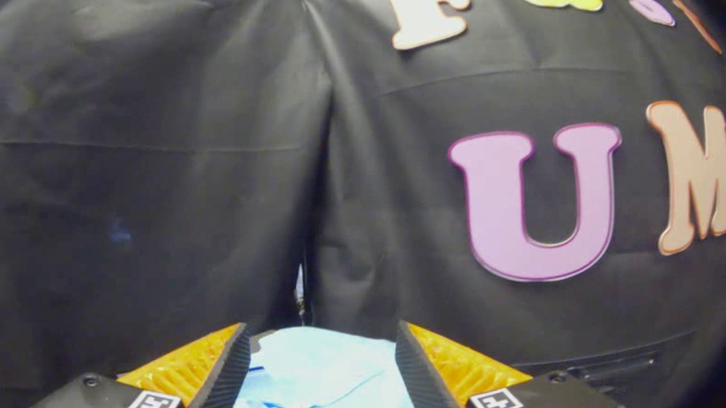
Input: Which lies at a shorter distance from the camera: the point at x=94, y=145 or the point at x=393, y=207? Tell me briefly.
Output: The point at x=94, y=145.
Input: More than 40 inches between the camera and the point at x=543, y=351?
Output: No.
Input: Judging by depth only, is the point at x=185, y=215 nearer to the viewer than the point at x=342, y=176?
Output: Yes.
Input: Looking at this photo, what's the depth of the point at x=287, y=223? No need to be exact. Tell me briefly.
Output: It's 21 inches away.
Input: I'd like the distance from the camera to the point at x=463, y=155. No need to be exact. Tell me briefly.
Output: Around 21 inches.
